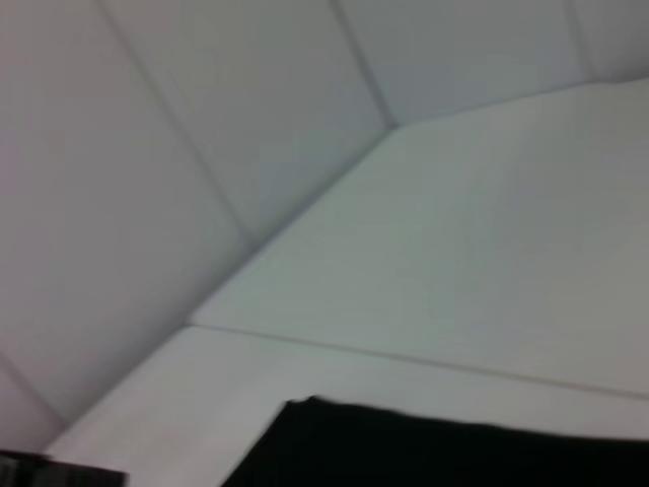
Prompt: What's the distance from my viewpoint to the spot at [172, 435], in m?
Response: 0.637 m.

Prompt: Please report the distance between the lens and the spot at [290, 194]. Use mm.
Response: It's about 1042 mm away.

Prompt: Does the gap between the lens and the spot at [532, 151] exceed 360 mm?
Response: yes

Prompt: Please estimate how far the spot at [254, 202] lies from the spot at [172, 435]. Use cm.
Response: 44.9 cm

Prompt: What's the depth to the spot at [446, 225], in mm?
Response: The spot at [446, 225] sits about 746 mm away.

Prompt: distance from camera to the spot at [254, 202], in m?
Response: About 0.997 m from the camera.

